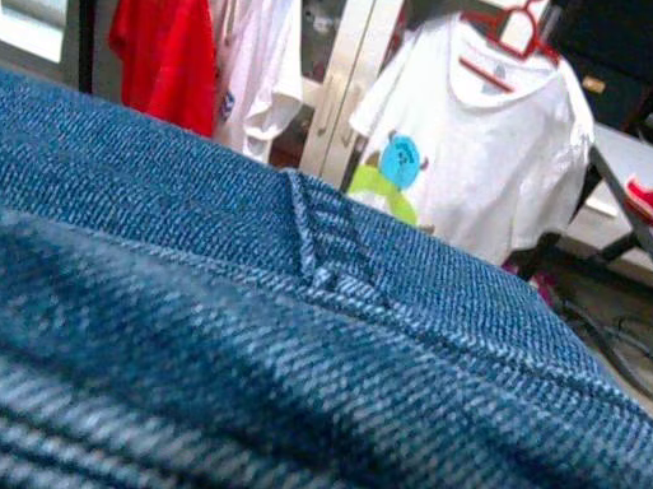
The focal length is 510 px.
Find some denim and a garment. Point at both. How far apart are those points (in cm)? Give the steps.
Denim: at (208, 353), depth ≈ 7.1 cm
Garment: at (488, 158), depth ≈ 79.4 cm
Difference across the image ≈ 26.7 cm
Depth difference = 79.4 − 7.1 = 72.3 cm
Distance = √(difference across the image² + depth difference²) = √(26.7² + 72.3²) = 77.1 cm
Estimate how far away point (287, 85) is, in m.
0.674
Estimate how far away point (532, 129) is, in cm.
75.6
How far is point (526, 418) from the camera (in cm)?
7.6
